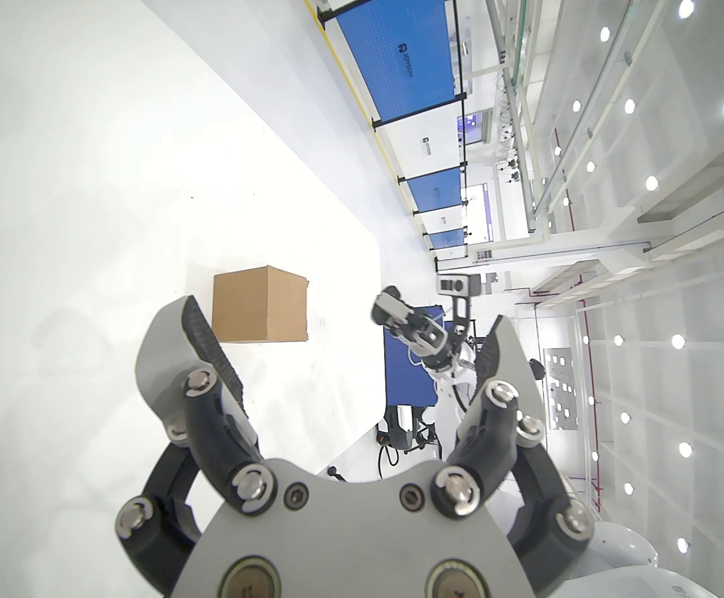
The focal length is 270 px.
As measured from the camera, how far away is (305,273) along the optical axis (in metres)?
0.509

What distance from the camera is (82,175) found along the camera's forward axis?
0.198 metres

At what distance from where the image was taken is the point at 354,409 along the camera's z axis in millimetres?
671

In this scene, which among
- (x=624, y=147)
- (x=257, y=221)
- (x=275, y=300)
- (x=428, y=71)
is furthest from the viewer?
(x=624, y=147)

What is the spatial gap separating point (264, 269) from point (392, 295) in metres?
0.173

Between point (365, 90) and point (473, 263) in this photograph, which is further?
point (473, 263)

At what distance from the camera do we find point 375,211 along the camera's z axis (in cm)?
330.4

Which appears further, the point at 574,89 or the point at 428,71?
the point at 574,89

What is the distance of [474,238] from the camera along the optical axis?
6.031m

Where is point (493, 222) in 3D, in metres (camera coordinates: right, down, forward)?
(2.870, -1.668, 6.002)

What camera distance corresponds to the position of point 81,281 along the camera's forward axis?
0.635ft

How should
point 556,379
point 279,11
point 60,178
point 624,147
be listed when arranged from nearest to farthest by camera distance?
point 60,178 < point 279,11 < point 624,147 < point 556,379

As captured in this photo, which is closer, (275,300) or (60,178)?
(60,178)

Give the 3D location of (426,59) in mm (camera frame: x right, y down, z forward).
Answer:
(650, -2430, 2722)

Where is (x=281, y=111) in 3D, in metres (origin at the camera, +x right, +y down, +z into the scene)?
(-0.491, -1.151, 1.648)

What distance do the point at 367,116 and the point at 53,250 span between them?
3818mm

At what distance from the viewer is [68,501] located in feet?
0.542

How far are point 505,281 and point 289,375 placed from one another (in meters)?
6.800

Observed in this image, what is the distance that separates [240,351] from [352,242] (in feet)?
1.531

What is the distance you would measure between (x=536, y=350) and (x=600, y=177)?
3624 mm

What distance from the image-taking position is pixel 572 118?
4.857 meters

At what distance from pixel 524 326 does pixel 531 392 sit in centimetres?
714.2

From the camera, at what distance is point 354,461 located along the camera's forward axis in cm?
214.3
